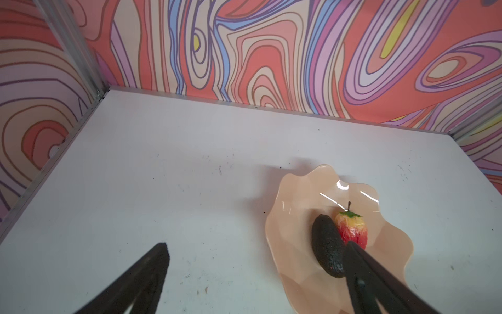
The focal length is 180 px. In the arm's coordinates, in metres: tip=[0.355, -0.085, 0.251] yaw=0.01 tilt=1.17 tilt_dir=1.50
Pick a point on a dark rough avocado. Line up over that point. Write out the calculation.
Dark rough avocado: pixel (328, 245)
Going straight down, the gripper lands at: (222, 292)
Offset right in the picture ~ 0.164 m
Offset up in the picture ~ 0.053 m
Picture right, in the arm's axes = (cos(yaw), sin(yaw)) = (cos(0.01), sin(0.01)) = (1.000, 0.010)
Picture up, in the arm's axes = (-sin(yaw), cos(yaw)) = (-0.010, 1.000)
Move = offset right * picture right + offset up * picture up = 0.164 * (1.000, 0.010) + 0.053 * (-0.010, 1.000) = (0.163, 0.055) m
Target = tip + move = (0.355, -0.085) + (0.163, 0.055) = (0.518, -0.030) m
Distance to move = sqrt(0.163**2 + 0.055**2) = 0.172 m
Lined up to begin with (within 0.02 m)? 0.172 >= 0.02, so no
